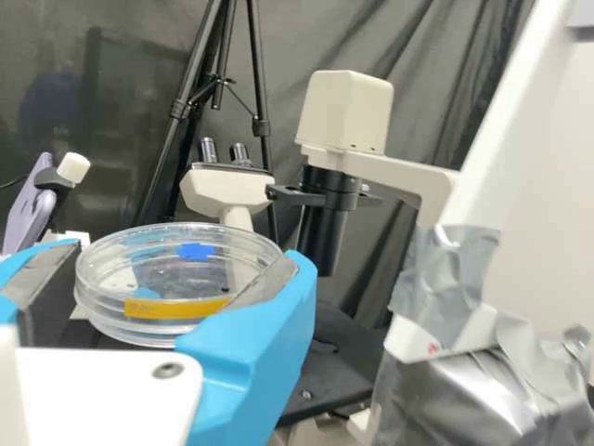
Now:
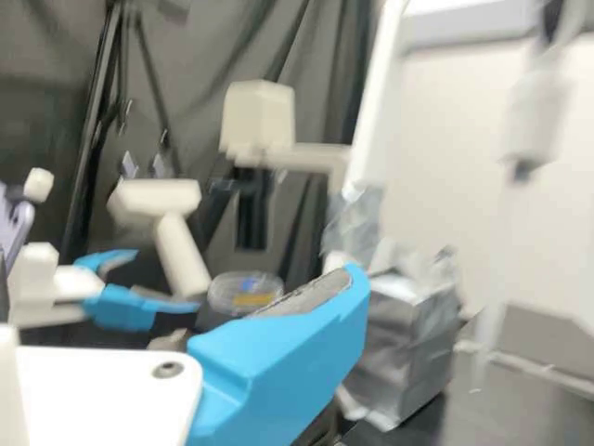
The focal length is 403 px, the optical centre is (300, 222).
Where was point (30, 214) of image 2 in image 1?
[50, 201]
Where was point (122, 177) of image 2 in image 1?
[195, 160]
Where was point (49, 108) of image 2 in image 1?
[149, 78]
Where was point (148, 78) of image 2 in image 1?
[248, 55]
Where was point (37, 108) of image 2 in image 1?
[138, 77]
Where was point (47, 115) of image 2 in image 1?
[147, 85]
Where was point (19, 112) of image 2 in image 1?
[120, 80]
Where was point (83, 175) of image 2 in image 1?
[167, 150]
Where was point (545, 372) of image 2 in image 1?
out of view
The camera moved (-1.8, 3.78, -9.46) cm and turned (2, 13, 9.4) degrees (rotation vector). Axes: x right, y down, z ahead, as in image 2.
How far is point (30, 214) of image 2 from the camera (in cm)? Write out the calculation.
In image 1: (50, 201)
Lens distortion: small
Without the rotation = (50, 201) rotated by (-2, -13, -9.4) degrees = (-99, 270)
Shift in x = -99 - 30 = -129 px
Pixels from centre = -99 - 300 = -399 px
Depth = (focal length * move right - pixels from centre * move ahead) / shift = (403 * (-1.8) - (-399) * (-9.46)) / (-129) = (-725.4 - 3774.54) / (-129) = -4499.94 / (-129) = 34.9 cm
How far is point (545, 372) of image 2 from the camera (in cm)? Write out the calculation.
In image 1: out of view, so can't triangulate
Depth ≈ 50.2 cm
